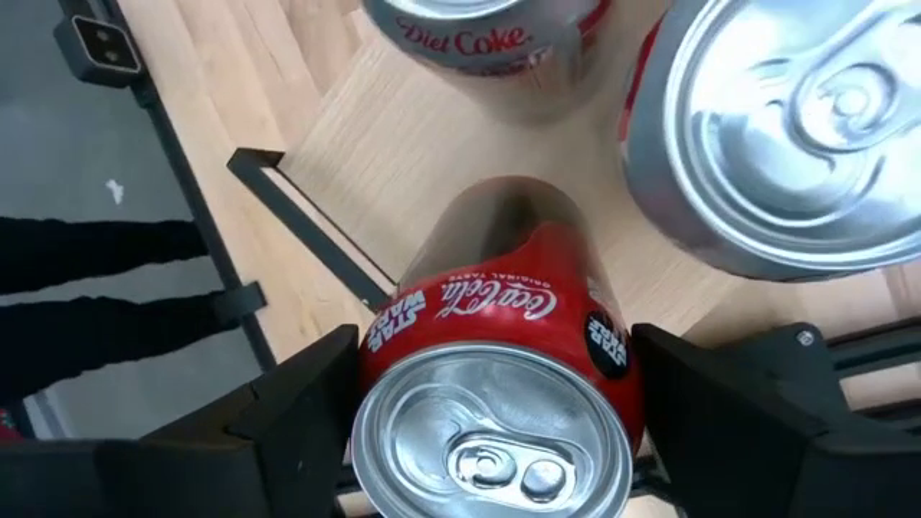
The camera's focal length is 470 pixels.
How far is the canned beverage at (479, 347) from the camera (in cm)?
9.2
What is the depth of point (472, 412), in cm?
8.3
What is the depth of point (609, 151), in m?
0.195
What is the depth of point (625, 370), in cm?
8.6
